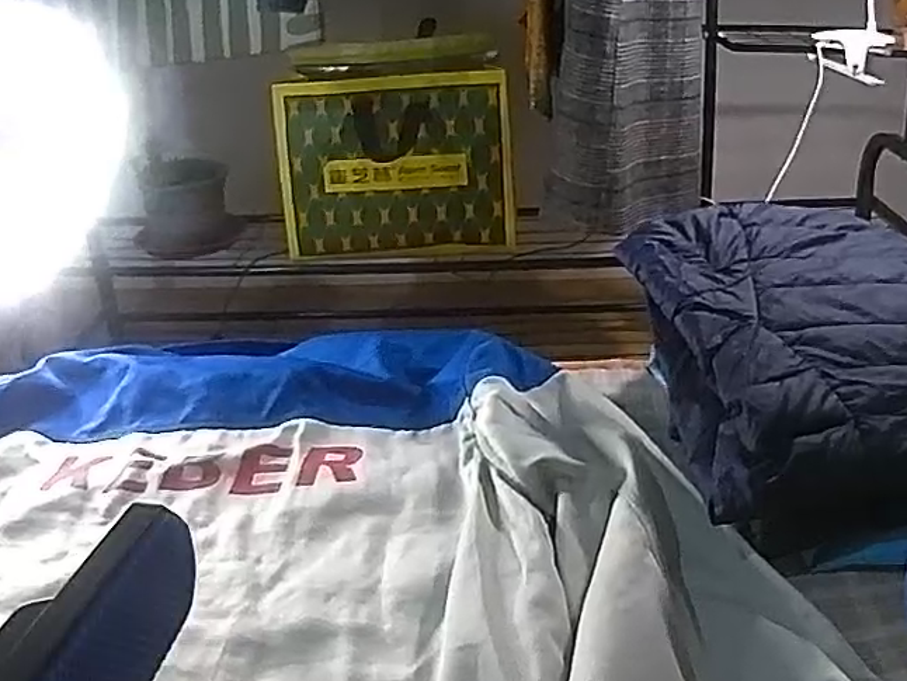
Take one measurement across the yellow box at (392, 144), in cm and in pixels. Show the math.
Physical span ≈ 26.6 cm
Edge pixels: (388, 75), (400, 253)
Span in the image = √((400 − 388)² + (253 − 75)²) = 178 px
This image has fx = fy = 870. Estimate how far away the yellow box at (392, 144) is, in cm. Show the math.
Distance from the camera = focal length × physical span ÷ span in the image = 870 × 26.6 ÷ 178 = 130.0 cm
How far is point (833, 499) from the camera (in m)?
0.490
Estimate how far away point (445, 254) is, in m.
1.299
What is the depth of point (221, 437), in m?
0.666
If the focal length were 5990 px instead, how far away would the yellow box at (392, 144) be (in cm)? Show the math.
Distance from the camera = focal length × physical span ÷ span in the image = 5990 × 26.6 ÷ 178 = 895.1 cm
